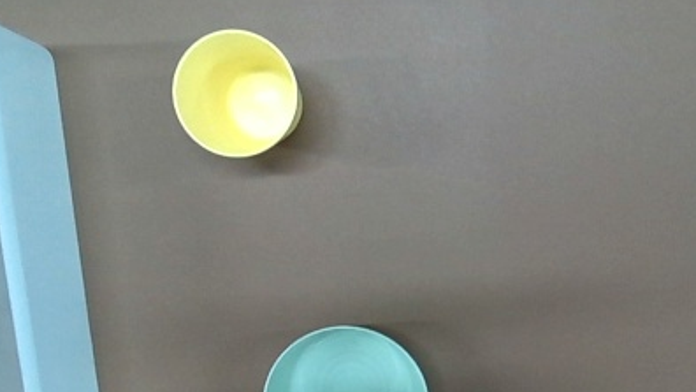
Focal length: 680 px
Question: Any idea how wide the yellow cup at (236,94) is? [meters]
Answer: Somewhere near 0.083 m.

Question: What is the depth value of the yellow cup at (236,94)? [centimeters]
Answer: 49.3 cm.

